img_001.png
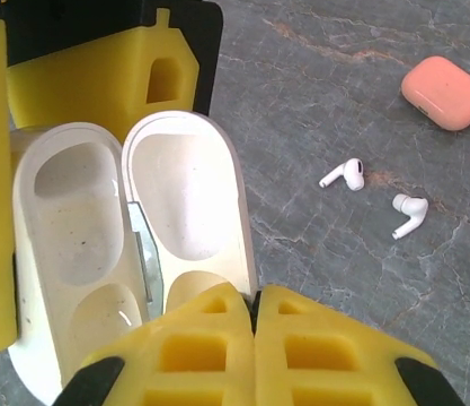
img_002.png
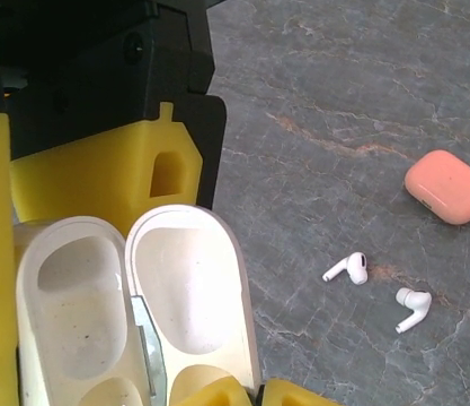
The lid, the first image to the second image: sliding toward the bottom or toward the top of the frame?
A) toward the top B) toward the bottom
B

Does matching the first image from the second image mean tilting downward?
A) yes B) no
A

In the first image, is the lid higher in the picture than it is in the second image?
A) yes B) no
A

